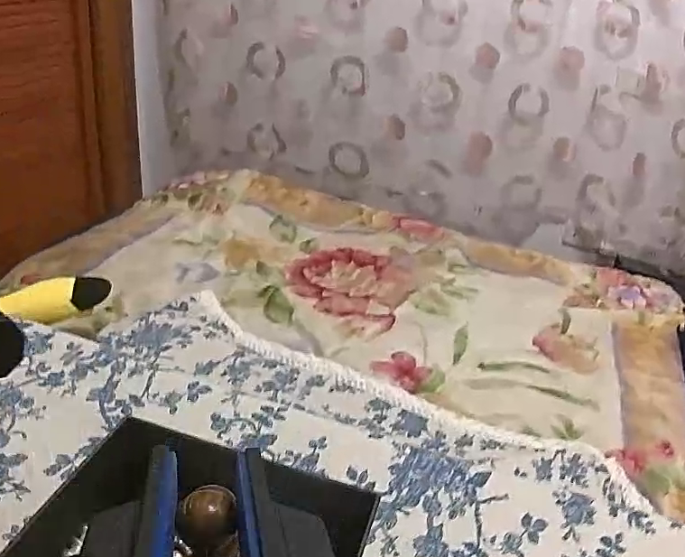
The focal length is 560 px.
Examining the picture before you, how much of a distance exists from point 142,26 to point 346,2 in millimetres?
824

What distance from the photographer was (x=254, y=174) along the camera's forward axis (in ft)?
4.707

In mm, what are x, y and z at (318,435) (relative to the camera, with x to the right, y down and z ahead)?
(-13, 96, 333)

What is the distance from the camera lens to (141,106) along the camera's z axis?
2117 millimetres

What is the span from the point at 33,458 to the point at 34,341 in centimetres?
13.0

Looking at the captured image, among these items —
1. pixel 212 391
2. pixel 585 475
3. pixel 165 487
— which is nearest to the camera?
pixel 165 487

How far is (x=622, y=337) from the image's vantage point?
1.027 meters

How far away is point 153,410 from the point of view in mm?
333

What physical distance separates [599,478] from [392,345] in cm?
43.9

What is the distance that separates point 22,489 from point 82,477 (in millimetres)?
82

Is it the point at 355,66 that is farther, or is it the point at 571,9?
the point at 355,66

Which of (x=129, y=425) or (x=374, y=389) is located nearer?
(x=129, y=425)

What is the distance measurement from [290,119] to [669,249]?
60.27 inches

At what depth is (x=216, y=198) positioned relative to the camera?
130.8cm

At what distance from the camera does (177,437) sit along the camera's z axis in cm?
24.2

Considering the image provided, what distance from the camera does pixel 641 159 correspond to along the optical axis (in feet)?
5.778

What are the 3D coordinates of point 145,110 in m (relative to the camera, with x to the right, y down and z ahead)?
(-0.784, -0.714, 2.137)

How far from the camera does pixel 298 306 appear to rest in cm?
100.0

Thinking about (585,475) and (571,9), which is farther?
(571,9)

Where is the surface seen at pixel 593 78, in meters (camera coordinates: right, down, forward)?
(0.903, -0.687, 1.711)

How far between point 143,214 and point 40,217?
24.4cm

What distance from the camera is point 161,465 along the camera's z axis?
4.10 inches

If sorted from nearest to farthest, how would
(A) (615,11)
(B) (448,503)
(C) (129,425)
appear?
(C) (129,425) < (B) (448,503) < (A) (615,11)
